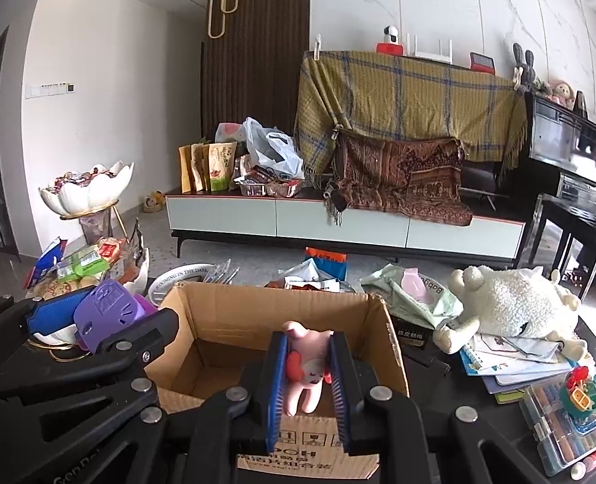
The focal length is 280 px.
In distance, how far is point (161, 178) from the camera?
114.93 inches

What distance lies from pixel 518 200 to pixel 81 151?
309.2 cm

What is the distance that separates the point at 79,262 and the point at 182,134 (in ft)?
11.043

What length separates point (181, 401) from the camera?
171 millimetres

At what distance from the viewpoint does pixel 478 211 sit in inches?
47.71

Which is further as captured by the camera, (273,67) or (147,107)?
(147,107)

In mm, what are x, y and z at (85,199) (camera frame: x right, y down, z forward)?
(-346, -77, 358)

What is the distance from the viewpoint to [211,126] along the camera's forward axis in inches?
65.31

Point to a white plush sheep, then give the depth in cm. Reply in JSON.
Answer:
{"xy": [512, 305], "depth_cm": 33.1}

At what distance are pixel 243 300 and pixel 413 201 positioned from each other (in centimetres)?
121.2

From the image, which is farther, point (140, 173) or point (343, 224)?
point (140, 173)

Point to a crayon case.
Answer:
[563,428]

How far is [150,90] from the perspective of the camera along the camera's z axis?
242.4 cm

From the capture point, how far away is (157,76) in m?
2.457

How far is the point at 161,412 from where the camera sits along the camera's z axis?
0.062m

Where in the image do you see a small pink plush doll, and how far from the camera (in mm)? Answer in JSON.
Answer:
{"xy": [304, 378], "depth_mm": 105}

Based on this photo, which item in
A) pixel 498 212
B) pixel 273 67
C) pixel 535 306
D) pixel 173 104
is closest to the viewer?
pixel 535 306

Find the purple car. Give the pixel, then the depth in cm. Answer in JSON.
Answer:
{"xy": [107, 314], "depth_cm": 11.9}

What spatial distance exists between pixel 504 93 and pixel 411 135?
2.100 ft

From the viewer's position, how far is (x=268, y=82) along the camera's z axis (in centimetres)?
148.2

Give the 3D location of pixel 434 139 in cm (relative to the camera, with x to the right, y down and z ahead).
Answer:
(69.6, -54.4, 126.3)
